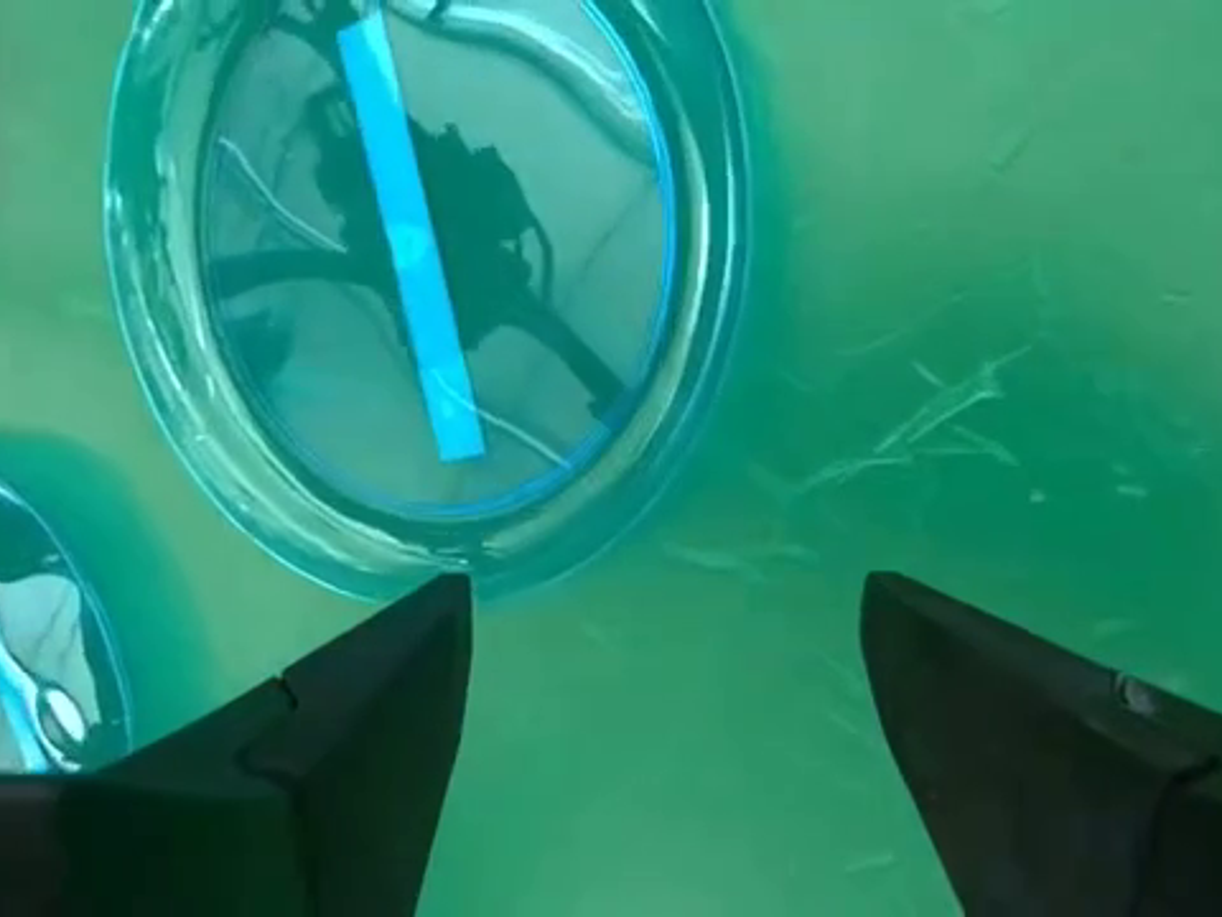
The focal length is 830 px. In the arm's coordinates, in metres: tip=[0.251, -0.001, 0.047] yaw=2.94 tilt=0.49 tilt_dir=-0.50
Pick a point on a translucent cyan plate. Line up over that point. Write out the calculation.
Translucent cyan plate: at (423, 182)
Spot straight below the gripper: (768, 508)
Gap right in the image ≈ -0.078 m
Gap up in the image ≈ 0.062 m
Image right, in the arm's axes = (cos(yaw), sin(yaw)) = (cos(2.94), sin(2.94)) = (-0.980, 0.200)
Image up, in the arm's axes = (-sin(yaw), cos(yaw)) = (-0.200, -0.980)
Move = gap right * image right + gap up * image up = -0.078 * (-0.980, 0.200) + 0.062 * (-0.200, -0.980) = (0.064, -0.076) m
Target = tip + move = (0.251, -0.001) + (0.064, -0.076) = (0.315, -0.077) m
Distance to move = sqrt(0.064^2 + (-0.076)^2) = 0.099 m
Lined up before moving (within 0.02 m)? 0.099 >= 0.02, so no
